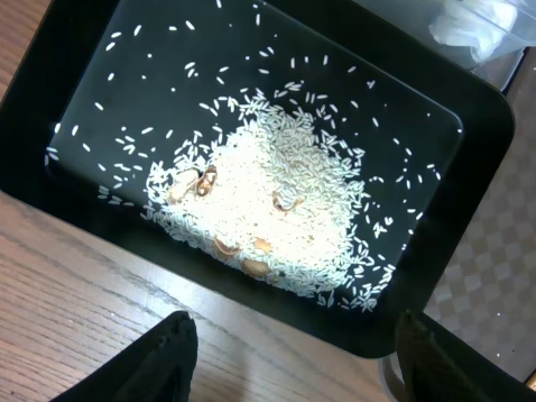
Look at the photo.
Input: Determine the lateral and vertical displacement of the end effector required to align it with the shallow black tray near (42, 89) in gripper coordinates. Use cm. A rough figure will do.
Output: Go 15 cm left and 4 cm up.
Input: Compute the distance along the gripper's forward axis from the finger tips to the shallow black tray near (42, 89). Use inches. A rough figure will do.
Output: 6 in or so.
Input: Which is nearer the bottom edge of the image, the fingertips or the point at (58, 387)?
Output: The point at (58, 387) is closer to the bottom edge than the fingertips.
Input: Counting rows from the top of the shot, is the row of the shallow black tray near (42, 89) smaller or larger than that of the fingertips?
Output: The row number is smaller for the shallow black tray near (42, 89).
